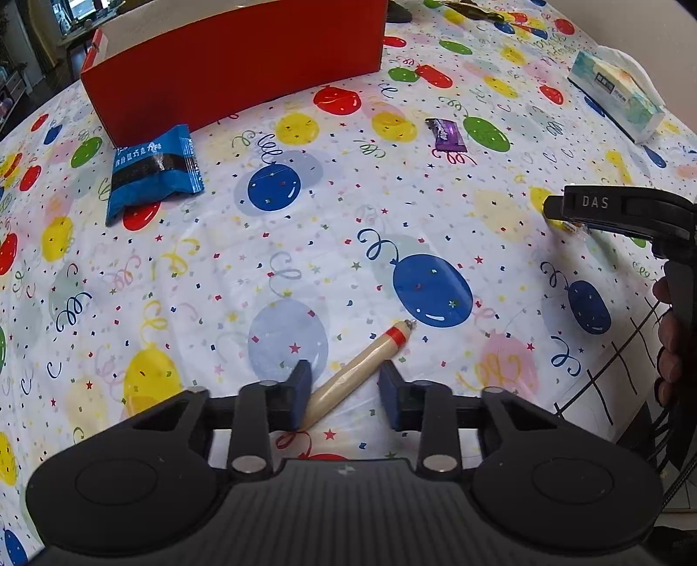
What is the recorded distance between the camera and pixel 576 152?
0.890 ft

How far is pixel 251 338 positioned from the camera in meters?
0.177

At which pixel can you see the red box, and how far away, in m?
(235, 61), 0.211 m

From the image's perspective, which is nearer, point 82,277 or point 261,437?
point 261,437

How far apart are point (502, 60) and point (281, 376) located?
50.6cm

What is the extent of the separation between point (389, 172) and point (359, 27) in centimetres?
16.3

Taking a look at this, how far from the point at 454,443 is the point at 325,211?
0.175m

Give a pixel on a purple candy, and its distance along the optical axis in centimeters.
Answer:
(449,133), 24.8 centimeters

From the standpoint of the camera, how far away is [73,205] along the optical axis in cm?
21.5

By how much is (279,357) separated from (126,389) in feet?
0.328

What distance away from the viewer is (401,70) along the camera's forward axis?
0.307 m

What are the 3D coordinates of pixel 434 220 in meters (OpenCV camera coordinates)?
(0.061, -0.048, 0.216)

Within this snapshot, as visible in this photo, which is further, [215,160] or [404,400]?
[215,160]

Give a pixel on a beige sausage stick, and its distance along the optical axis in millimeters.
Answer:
[357,370], 162 millimeters

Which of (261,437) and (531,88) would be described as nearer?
(261,437)

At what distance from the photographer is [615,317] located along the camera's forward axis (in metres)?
0.188

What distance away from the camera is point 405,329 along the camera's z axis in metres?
0.178

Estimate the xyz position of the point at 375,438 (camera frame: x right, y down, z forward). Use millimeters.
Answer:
(15, 76, 156)

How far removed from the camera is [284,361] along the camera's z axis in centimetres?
17.2

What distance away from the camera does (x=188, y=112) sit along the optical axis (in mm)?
231

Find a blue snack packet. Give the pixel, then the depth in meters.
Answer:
(153, 172), 0.197 meters
